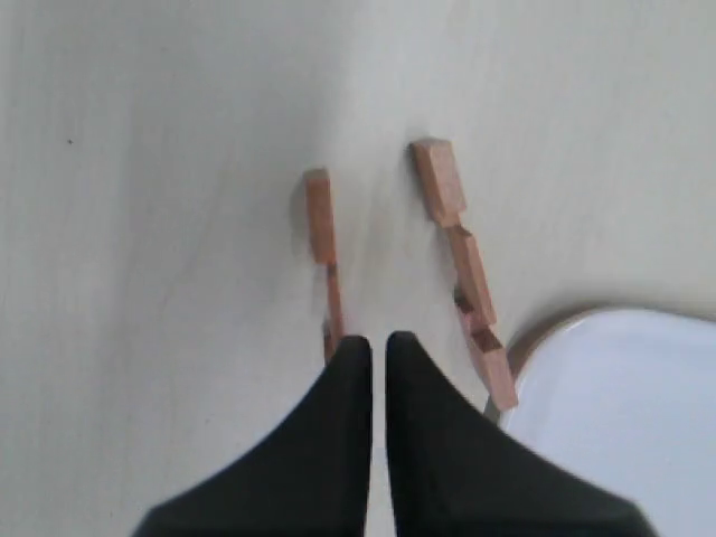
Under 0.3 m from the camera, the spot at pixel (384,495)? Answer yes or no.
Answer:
yes
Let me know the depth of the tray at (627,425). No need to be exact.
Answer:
The camera is 0.18 m from the tray at (627,425).
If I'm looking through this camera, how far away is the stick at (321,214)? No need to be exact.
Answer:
I'd estimate 0.15 m.
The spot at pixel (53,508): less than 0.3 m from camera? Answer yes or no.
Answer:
yes
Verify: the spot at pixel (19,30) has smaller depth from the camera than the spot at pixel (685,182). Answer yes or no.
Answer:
yes
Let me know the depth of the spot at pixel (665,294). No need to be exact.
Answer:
It's about 0.17 m away.
